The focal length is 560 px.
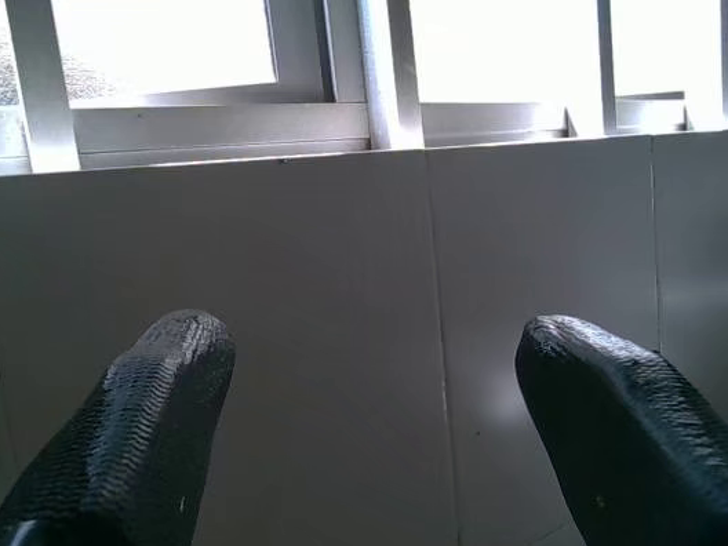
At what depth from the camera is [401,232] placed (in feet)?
0.98

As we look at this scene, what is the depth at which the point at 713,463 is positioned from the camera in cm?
6.0

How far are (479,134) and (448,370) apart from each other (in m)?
0.20

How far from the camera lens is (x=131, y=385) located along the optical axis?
70 millimetres

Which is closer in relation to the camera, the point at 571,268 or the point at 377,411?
the point at 377,411

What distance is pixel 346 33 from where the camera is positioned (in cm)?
36.5

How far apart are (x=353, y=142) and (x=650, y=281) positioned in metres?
0.24

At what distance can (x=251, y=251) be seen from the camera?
0.833 feet

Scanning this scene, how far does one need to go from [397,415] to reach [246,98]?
0.21m

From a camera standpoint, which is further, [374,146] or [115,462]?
[374,146]

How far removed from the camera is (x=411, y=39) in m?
0.36

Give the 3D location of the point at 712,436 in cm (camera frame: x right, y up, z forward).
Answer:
(3.8, -1.8, 6.3)

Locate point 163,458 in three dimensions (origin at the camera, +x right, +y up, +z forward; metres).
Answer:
(-0.024, -0.022, 0.065)

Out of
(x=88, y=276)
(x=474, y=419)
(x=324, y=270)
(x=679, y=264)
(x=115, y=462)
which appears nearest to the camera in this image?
(x=115, y=462)

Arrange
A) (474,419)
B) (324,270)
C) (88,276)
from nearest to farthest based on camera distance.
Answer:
(88,276), (324,270), (474,419)

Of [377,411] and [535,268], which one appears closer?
[377,411]

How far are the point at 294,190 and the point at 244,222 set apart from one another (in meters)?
0.03

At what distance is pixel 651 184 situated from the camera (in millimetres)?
409

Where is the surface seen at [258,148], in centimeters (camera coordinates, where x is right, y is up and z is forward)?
(-6.3, 7.5, 33.3)

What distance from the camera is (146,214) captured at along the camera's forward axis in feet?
0.75

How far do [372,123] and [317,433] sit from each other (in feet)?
0.66

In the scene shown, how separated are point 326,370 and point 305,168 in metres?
0.10

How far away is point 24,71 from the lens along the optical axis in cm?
24.1
